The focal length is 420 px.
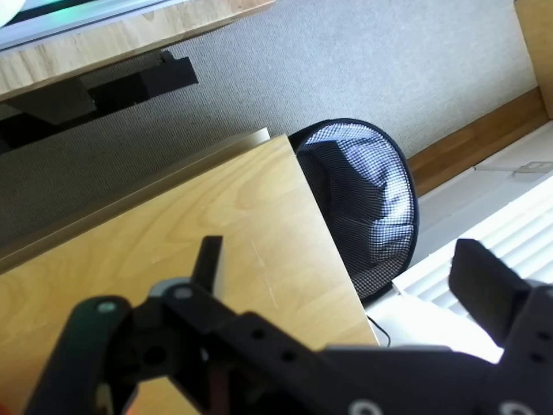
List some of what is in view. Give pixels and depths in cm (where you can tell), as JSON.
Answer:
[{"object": "wooden dresser", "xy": [248, 199], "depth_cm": 49.8}, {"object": "black mesh bin", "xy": [372, 193]}]

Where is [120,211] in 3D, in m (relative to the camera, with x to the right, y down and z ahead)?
(-0.173, 0.005, 0.459)

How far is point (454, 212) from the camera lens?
1.237 meters

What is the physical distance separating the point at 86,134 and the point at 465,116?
128.1 cm

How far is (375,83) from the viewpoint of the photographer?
1424 mm

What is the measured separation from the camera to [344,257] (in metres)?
1.034

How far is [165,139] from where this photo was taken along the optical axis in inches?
47.79

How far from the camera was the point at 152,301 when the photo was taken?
0.116 metres

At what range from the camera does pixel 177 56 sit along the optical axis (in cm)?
120.2

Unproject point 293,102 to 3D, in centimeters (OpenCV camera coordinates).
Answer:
(5.2, -33.1, 133.3)

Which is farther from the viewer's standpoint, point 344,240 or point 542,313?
point 344,240

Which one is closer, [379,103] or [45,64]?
[45,64]

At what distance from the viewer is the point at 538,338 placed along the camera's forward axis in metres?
0.093

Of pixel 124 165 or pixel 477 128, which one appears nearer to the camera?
pixel 124 165

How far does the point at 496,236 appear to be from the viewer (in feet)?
3.447

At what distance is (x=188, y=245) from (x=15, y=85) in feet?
0.820

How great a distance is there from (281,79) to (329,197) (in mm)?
469

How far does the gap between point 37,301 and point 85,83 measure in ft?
2.657
